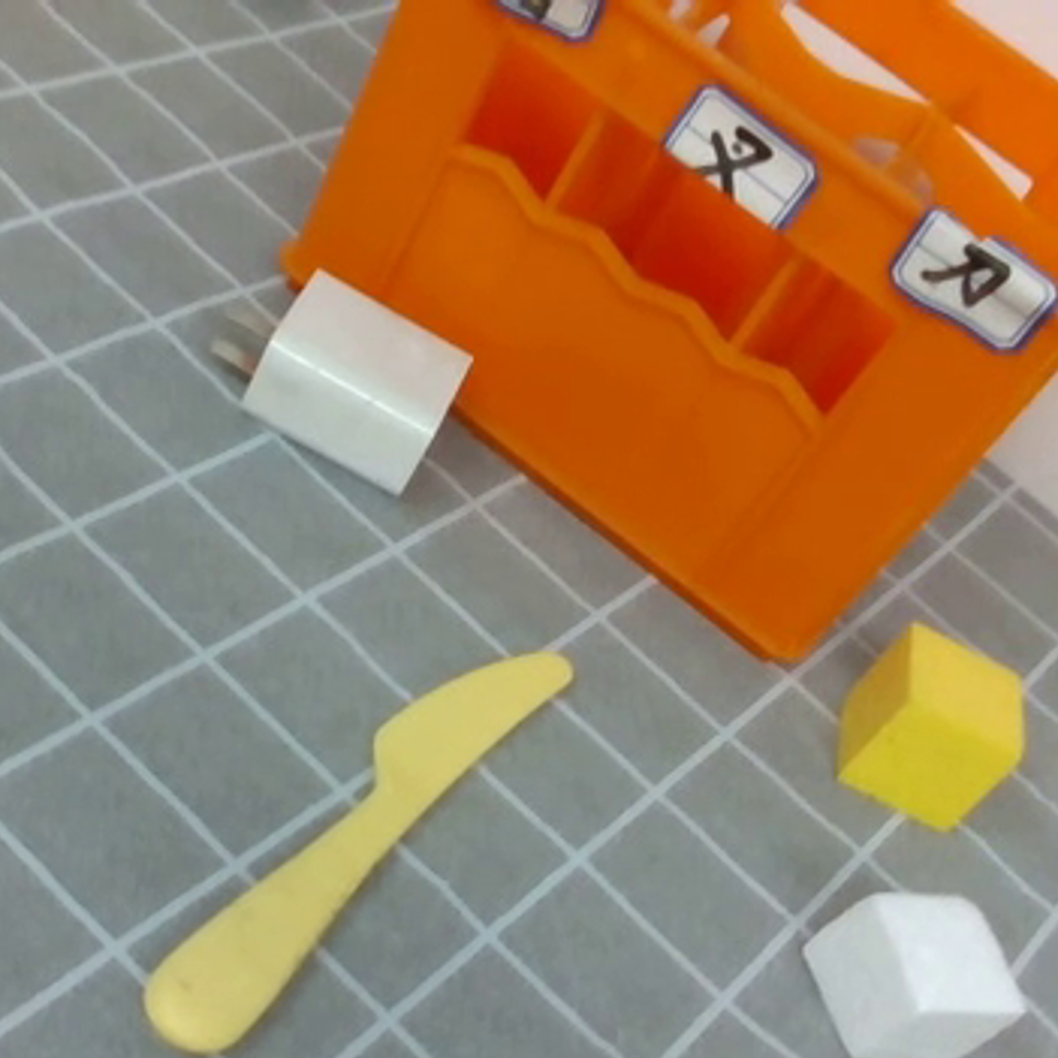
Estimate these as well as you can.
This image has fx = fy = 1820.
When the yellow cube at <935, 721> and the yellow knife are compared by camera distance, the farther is the yellow cube.
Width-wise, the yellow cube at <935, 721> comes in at 4.8 centimetres.
